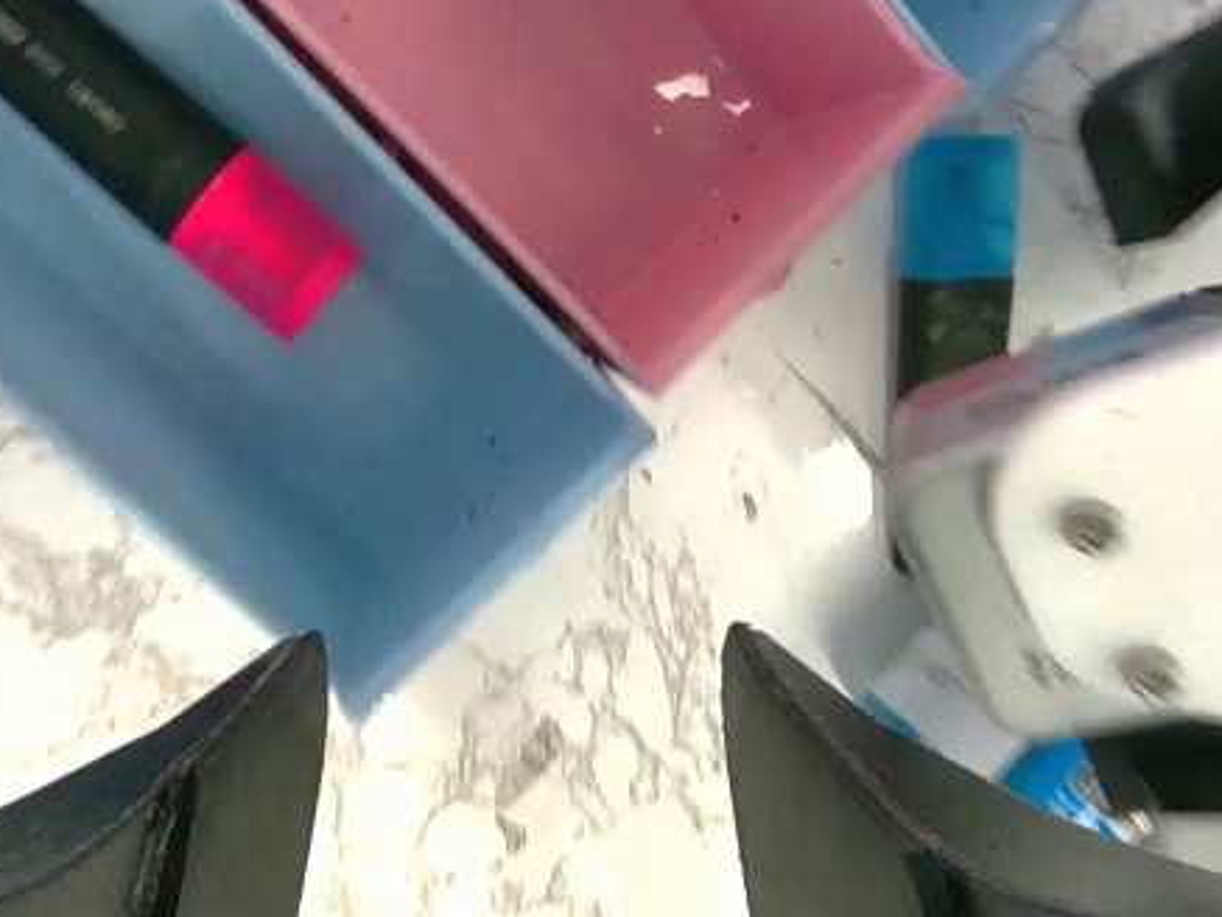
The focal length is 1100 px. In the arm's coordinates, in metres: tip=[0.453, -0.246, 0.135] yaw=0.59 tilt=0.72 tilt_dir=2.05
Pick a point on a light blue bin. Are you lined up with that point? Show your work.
Light blue bin: pixel (378, 431)
Spot straight below the gripper: (501, 587)
Error right in the image ≈ -0.024 m
Error up in the image ≈ 0.021 m
Image right, in the arm's axes = (cos(yaw), sin(yaw)) = (cos(0.59), sin(0.59)) = (0.831, 0.556)
Image up, in the arm's axes = (-sin(yaw), cos(yaw)) = (-0.556, 0.831)
Move = error right · image right + error up · image up = -0.024 · (0.831, 0.556) + 0.021 · (-0.556, 0.831) = (-0.032, 0.004) m
Target = tip + move = (0.453, -0.246) + (-0.032, 0.004) = (0.421, -0.242) m
Length of the move = √((-0.032)² + 0.004²) = 0.032 m
Lined up (within 0.02 m)? 0.032 ≥ 0.02, so no
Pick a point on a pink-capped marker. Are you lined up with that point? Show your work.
Pink-capped marker: pixel (127, 110)
Spot straight below the gripper: (501, 587)
Error right in the image ≈ -0.071 m
Error up in the image ≈ 0.088 m
Image right, in the arm's axes = (cos(yaw), sin(yaw)) = (cos(0.59), sin(0.59)) = (0.831, 0.556)
Image up, in the arm's axes = (-sin(yaw), cos(yaw)) = (-0.556, 0.831)
Move = error right · image right + error up · image up = -0.071 · (0.831, 0.556) + 0.088 · (-0.556, 0.831) = (-0.108, 0.034) m
Target = tip + move = (0.453, -0.246) + (-0.108, 0.034) = (0.345, -0.212) m
Length of the move = √((-0.108)² + 0.034²) = 0.113 m
Lined up (within 0.02 m)? 0.113 ≥ 0.02, so no
